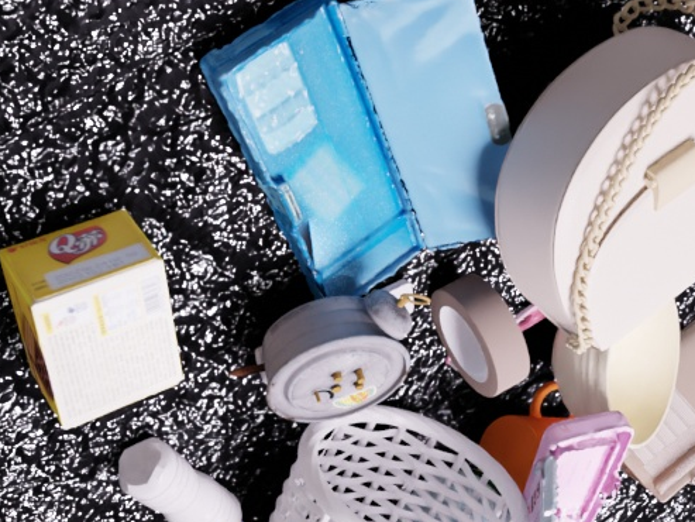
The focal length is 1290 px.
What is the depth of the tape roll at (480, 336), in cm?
100.6
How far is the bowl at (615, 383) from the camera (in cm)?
112.3
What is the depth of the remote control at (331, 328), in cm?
96.9
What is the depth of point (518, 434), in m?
1.140
